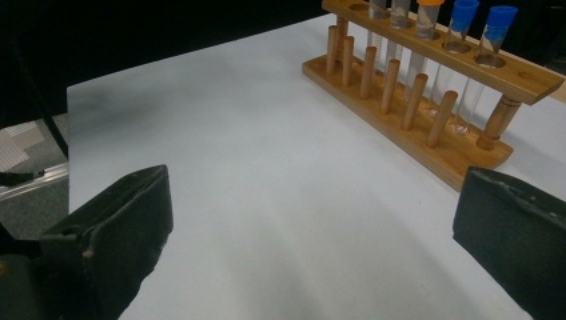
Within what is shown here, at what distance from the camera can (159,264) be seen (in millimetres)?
218

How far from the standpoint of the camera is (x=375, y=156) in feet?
0.919

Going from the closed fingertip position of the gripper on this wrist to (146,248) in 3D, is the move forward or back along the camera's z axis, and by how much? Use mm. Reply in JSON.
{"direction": "back", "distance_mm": 39}

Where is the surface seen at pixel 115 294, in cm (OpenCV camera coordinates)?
(-3.6, 2.9, 6.1)

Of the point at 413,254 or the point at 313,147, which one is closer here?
the point at 413,254

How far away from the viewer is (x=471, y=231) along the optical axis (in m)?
0.078

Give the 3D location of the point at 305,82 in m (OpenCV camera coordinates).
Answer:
(0.029, -0.101, 0.376)

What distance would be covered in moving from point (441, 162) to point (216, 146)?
213mm

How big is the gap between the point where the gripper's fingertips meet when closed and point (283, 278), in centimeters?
12.2

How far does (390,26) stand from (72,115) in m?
0.379

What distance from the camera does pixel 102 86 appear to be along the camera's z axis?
397 mm

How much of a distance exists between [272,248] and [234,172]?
88 mm

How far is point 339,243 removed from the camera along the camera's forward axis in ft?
0.727

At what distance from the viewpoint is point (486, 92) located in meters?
0.339

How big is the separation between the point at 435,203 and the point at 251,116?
20.6cm

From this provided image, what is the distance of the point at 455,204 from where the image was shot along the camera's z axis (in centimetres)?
23.9

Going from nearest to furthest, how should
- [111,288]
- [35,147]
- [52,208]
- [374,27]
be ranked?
[111,288]
[374,27]
[52,208]
[35,147]

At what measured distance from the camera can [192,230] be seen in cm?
23.7

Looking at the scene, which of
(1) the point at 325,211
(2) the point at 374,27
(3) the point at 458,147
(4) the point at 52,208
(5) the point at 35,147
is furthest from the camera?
(5) the point at 35,147

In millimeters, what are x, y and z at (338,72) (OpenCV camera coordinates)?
(68, -106, 353)

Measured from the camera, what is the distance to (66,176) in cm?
116.3

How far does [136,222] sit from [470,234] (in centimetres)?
8.6

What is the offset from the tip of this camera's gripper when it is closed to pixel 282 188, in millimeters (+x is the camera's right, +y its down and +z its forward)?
(-9, 20, 148)

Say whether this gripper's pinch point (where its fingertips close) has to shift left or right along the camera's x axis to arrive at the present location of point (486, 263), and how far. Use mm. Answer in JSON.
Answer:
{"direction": "right", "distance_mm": 44}

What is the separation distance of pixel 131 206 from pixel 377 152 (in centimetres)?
25.2

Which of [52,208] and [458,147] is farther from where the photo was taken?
[52,208]

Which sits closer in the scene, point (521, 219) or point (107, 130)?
point (521, 219)
